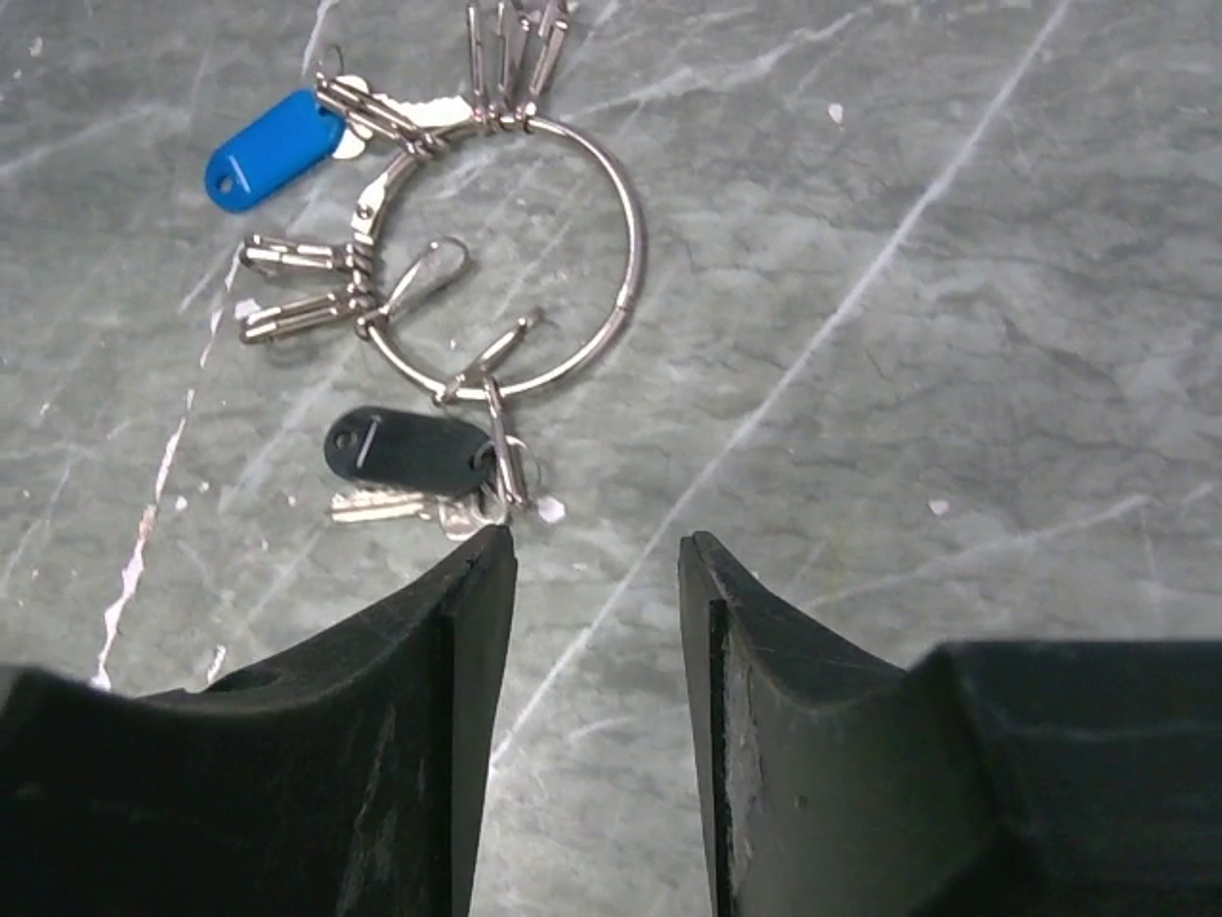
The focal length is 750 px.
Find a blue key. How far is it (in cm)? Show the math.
Pixel: (294, 134)
Endpoints: (210, 198), (327, 111)
Size in the image = √((327 - 210)² + (198 - 111)²) = 146 px
True size ≈ 4.5 cm
Depth = focal length · true size / size in the image = 750 · 4.5 / 146 = 23.1 cm
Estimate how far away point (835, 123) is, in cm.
20.0
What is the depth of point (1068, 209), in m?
0.187
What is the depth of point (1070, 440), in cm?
18.0
